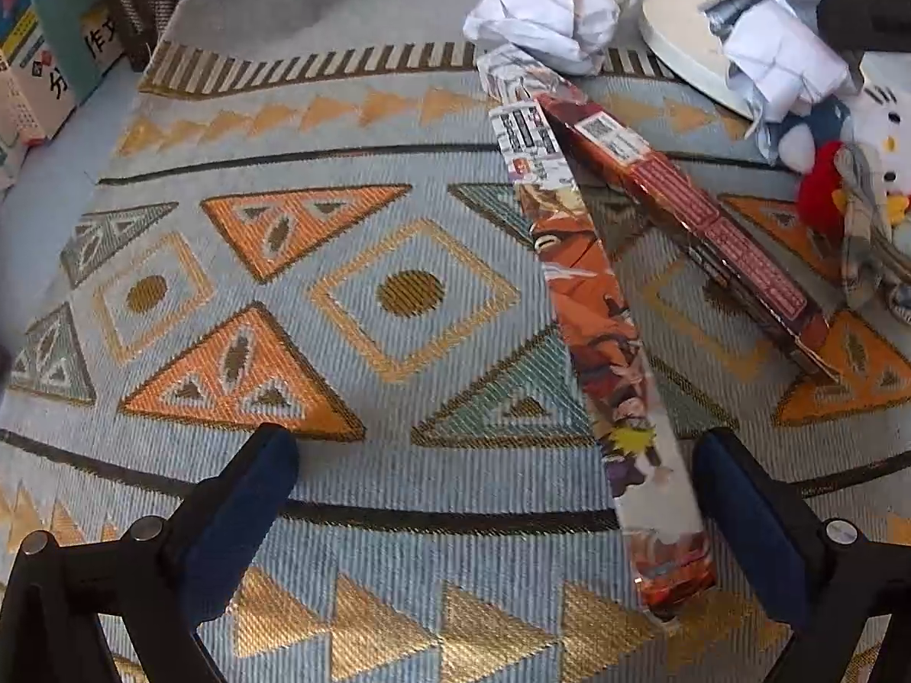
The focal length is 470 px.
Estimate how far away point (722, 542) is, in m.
0.090
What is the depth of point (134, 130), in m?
0.166
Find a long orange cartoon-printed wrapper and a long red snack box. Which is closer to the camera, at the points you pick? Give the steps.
Long orange cartoon-printed wrapper: pixel (642, 462), depth ≈ 8.5 cm
Long red snack box: pixel (617, 152), depth ≈ 13.4 cm
Depths: 8.5 < 13.4
Closer: long orange cartoon-printed wrapper
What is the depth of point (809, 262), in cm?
13.5
